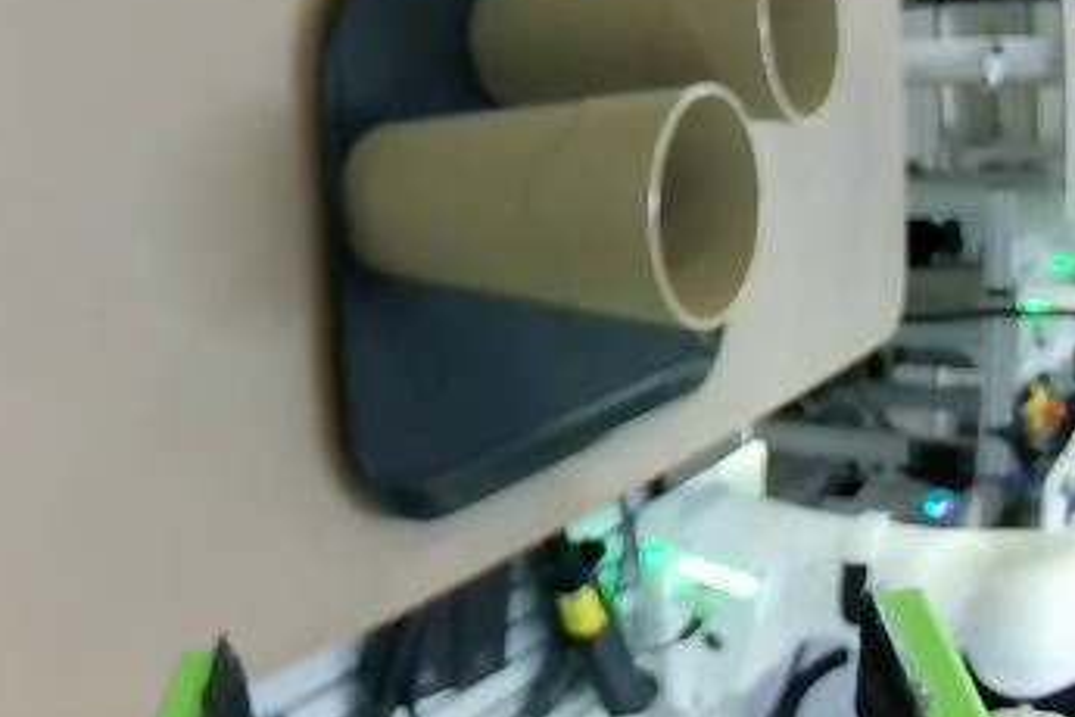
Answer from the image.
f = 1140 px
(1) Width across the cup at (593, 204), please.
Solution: My estimate is 71 mm.
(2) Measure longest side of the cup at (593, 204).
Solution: I make the cup at (593, 204) about 164 mm.
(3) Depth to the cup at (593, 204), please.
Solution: About 378 mm.
